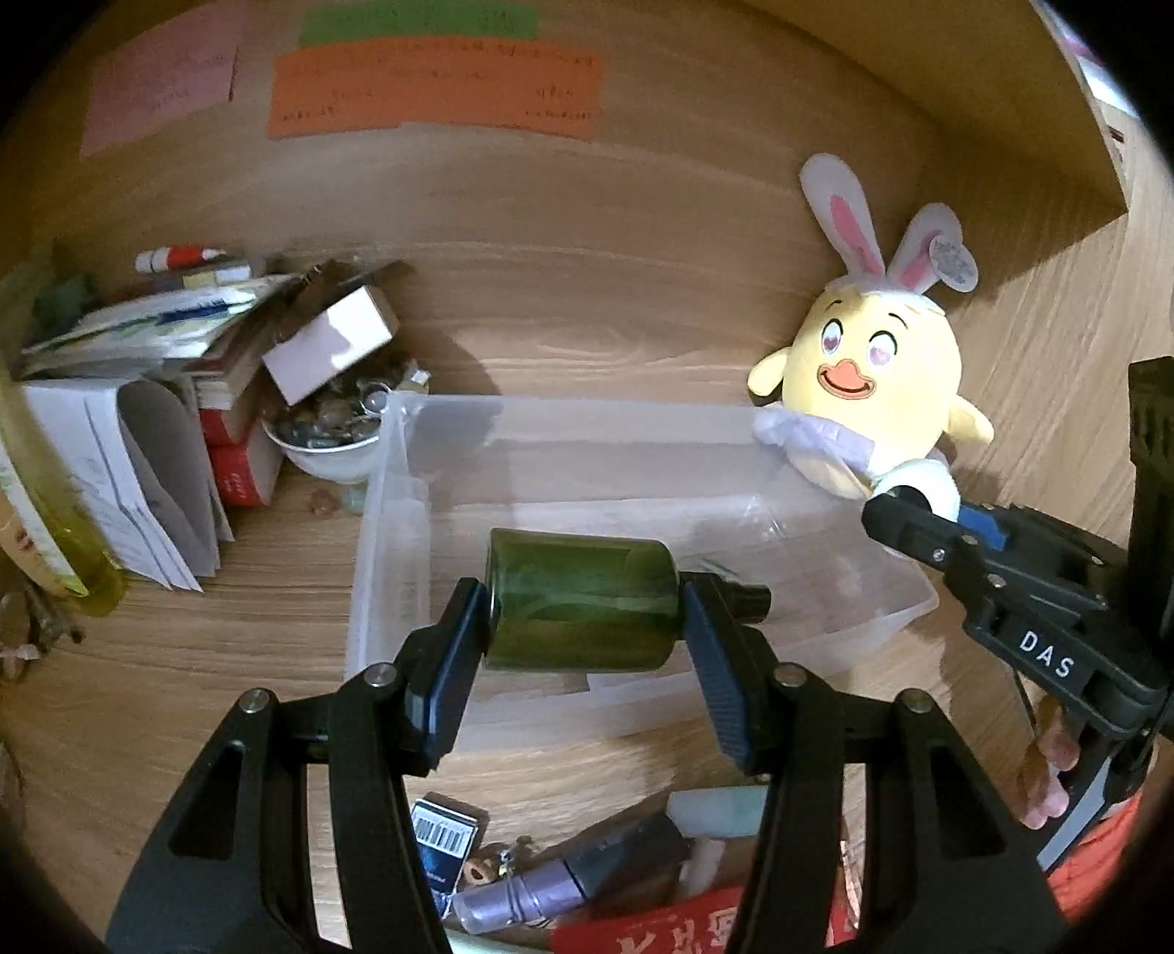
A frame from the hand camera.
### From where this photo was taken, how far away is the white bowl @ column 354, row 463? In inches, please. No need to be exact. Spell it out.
nine inches

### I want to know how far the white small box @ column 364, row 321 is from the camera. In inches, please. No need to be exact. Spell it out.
eight inches

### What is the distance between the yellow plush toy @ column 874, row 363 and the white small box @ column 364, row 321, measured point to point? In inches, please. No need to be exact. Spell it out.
thirteen inches

